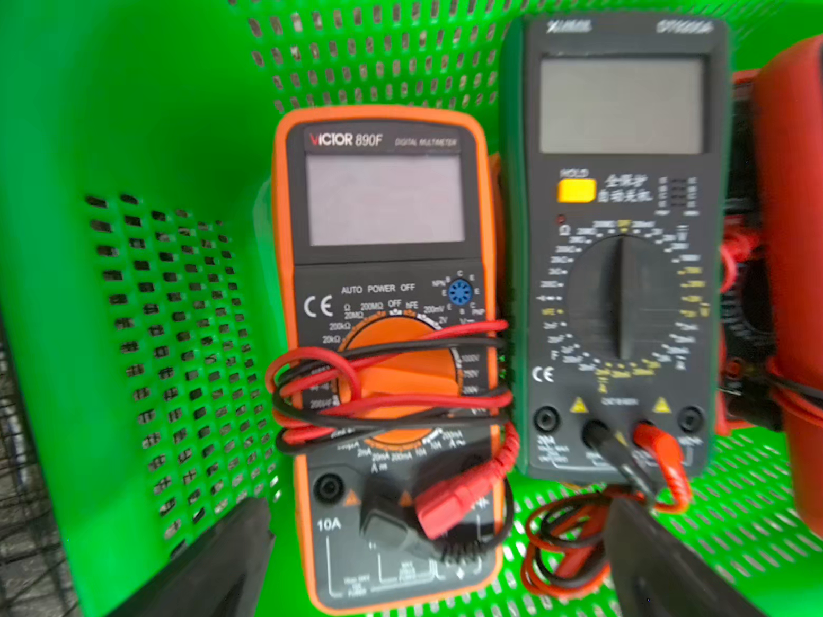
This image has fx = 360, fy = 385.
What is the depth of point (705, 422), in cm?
13.5
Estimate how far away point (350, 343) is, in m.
0.122
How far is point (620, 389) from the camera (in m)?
0.132
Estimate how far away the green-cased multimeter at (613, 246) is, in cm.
13.6
